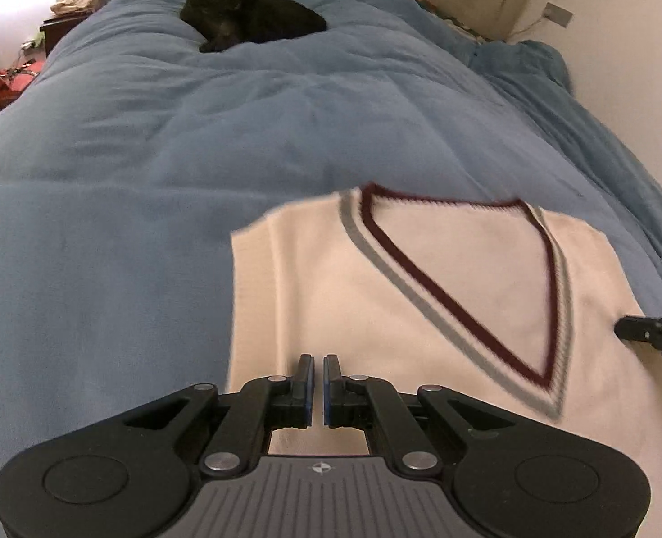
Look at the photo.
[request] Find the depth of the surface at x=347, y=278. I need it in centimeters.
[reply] 19.2cm.
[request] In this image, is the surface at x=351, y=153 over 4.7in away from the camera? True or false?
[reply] True
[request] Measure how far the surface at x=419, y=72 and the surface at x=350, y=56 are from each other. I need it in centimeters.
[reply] ~12.0cm
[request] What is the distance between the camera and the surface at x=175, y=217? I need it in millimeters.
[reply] It's about 205mm away.
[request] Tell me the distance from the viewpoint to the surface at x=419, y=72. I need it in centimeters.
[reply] Around 47.9cm.
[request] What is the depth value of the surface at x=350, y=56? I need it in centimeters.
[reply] Close to 48.2cm.
